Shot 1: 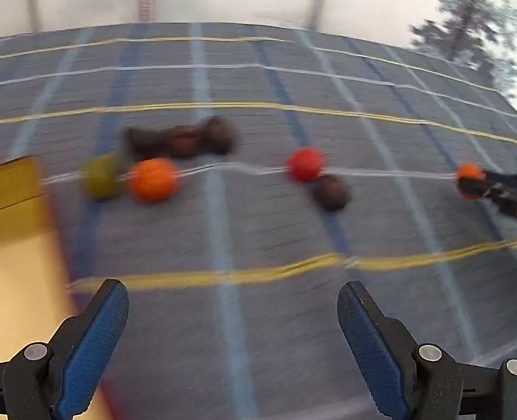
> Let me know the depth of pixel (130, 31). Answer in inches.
About 19.6 inches from the camera.
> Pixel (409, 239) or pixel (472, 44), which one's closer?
Pixel (409, 239), I think.
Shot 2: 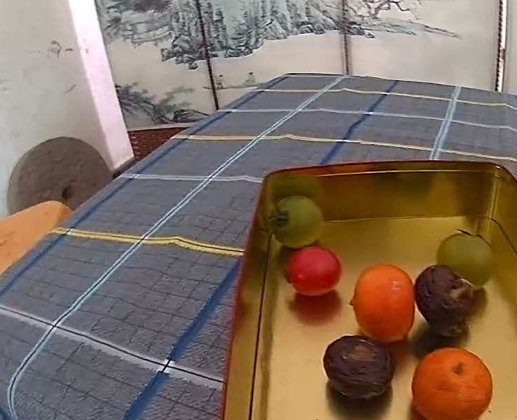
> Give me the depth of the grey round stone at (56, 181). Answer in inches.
I'd say 59.2 inches.
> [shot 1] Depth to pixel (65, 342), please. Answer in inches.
It's about 2.8 inches away.
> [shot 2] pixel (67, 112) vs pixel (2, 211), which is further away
pixel (67, 112)
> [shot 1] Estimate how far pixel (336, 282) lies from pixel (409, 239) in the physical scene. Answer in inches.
Around 3.7 inches.
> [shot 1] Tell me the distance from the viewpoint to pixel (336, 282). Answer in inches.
Roughly 9.7 inches from the viewpoint.
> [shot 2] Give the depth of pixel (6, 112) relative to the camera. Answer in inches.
That's 53.6 inches.
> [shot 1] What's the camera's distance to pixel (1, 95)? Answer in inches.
About 13.3 inches.
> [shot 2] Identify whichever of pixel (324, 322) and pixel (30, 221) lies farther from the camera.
It would be pixel (30, 221).
